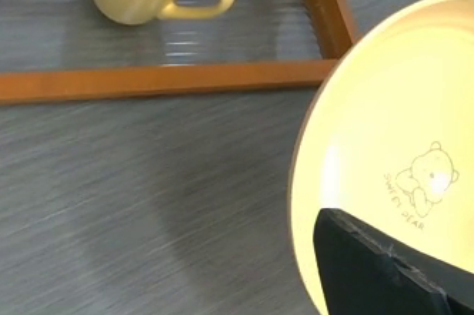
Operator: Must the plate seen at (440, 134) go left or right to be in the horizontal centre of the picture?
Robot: left
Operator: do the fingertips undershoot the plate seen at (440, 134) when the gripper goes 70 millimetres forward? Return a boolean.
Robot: true
